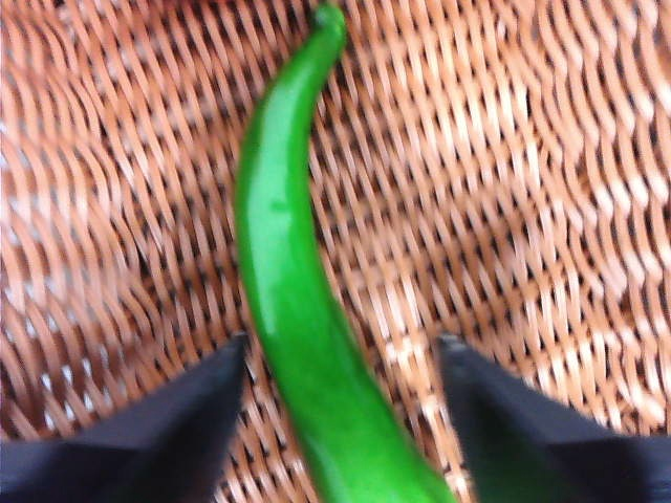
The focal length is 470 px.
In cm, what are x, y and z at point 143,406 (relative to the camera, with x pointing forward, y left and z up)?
(9.1, 3.8, -2.9)

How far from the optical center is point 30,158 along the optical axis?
140 millimetres

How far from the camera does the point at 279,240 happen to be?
124 mm

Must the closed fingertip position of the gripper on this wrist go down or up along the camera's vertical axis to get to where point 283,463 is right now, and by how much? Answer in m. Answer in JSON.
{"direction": "down", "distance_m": 0.039}

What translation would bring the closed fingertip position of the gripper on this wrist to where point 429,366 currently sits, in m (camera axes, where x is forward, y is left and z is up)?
(0.018, -0.027, -0.009)

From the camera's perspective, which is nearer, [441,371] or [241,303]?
[441,371]

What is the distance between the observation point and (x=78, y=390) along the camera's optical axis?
5.69 inches

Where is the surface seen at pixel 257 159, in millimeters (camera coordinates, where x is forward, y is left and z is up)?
(129, 23, 25)

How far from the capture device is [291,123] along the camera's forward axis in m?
0.133

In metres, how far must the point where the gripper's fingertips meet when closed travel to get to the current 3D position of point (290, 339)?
0.018

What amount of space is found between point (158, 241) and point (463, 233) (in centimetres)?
9.7

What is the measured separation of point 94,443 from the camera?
0.249 feet

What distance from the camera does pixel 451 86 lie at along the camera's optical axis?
0.503ft

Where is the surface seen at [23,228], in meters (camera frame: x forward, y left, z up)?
(0.140, 0.093, 0.007)

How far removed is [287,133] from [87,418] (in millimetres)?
104

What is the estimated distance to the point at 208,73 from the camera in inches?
6.05

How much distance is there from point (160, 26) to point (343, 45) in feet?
0.194

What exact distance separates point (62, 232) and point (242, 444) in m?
0.085

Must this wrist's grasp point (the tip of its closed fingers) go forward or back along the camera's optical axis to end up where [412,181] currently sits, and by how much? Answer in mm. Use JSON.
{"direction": "forward", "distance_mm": 20}

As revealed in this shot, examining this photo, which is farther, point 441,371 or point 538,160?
point 538,160

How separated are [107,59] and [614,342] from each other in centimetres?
18.3

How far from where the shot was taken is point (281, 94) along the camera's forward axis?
135 mm

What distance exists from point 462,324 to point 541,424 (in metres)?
0.068

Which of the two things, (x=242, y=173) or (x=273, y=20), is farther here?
(x=273, y=20)

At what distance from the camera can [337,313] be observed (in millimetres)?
126
